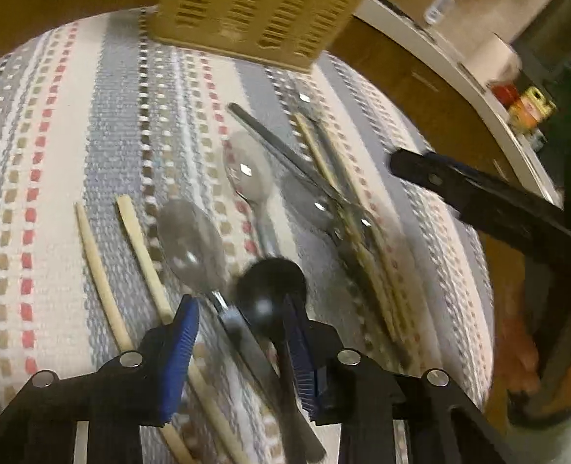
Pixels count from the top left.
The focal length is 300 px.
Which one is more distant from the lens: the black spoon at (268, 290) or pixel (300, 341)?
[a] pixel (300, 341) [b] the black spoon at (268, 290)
b
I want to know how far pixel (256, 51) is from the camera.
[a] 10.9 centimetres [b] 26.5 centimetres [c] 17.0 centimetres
b
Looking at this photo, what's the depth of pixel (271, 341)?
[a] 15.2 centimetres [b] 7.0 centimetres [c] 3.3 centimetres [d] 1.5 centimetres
a
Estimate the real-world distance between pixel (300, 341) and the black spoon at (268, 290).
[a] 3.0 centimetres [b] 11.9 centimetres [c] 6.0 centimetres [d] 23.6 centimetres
c
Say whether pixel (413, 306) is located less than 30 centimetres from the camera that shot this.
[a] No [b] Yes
b
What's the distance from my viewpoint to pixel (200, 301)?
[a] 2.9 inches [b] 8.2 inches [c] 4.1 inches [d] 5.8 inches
d
